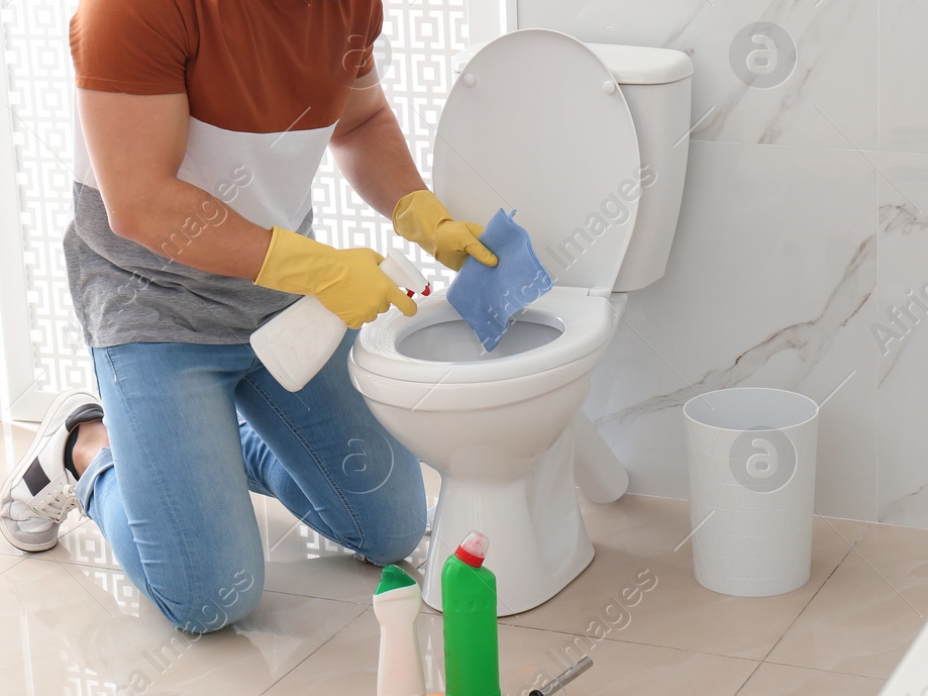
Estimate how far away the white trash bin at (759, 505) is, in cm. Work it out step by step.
Edges: (750, 387), (750, 596)
Physical span ≈ 31.0 cm
Apparent span = 596 − 387 = 209 px
Focal length ≈ 1470 px
Depth = focal length × physical span ÷ apparent span = 1470 × 31.0 ÷ 209 = 218.0 cm
